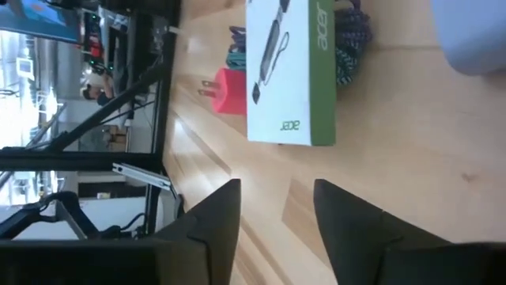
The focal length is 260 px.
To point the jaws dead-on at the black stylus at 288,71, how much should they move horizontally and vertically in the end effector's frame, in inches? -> It's 0.3 in to the right and 1.7 in up.
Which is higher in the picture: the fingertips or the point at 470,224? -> In the picture, the fingertips appear higher than the point at 470,224.
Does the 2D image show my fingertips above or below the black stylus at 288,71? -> In the 2D image, the fingertips are below the black stylus at 288,71.
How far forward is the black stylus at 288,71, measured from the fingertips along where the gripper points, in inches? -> 1.8 in more.
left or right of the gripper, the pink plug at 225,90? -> The pink plug at 225,90? left.
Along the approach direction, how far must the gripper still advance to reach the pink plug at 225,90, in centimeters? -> 12.3 cm more.
